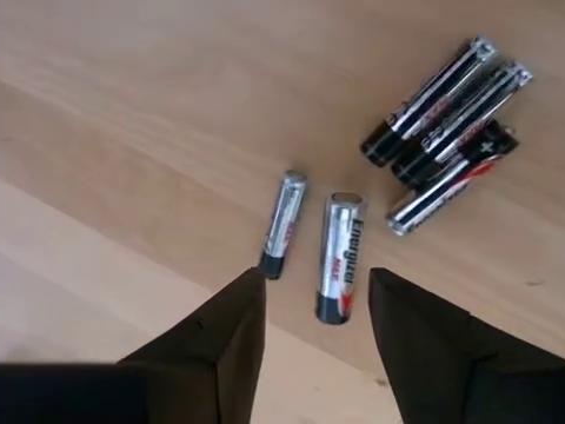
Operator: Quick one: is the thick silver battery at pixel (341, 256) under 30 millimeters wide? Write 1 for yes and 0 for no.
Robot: 1
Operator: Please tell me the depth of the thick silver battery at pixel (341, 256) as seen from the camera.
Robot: It's roughly 12.8 centimeters from the lens.
